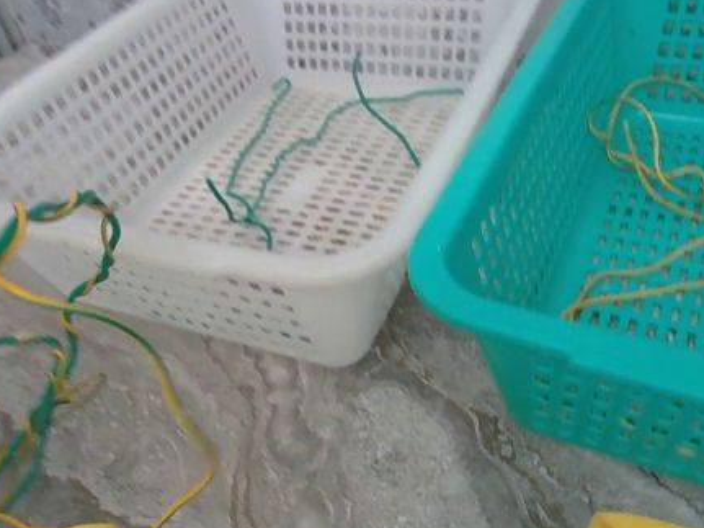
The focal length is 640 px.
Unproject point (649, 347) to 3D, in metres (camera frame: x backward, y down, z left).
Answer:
(-0.180, 0.024, -0.084)

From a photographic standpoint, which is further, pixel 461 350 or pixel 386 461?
pixel 461 350

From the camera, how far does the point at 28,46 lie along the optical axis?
0.72m

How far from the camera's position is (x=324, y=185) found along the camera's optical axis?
432 mm

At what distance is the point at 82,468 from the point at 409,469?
0.15 meters

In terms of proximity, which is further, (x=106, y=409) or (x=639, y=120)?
(x=639, y=120)

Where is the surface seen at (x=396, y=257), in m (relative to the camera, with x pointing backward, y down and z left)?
(-0.225, -0.002, -0.015)

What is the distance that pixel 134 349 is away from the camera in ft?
1.15

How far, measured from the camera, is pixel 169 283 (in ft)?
0.96

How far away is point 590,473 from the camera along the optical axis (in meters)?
0.26

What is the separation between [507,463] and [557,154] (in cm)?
16.4

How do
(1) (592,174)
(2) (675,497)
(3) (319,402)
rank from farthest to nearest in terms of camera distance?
(1) (592,174) > (3) (319,402) > (2) (675,497)

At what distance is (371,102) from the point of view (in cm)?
50.9

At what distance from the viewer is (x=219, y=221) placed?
0.42 m

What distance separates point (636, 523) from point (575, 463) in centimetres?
20.0

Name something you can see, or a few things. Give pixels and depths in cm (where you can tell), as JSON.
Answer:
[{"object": "teal basket", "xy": [606, 389]}, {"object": "white basket", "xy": [231, 299], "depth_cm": 28.3}]

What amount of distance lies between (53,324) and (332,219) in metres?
0.18

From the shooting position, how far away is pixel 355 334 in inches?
11.24
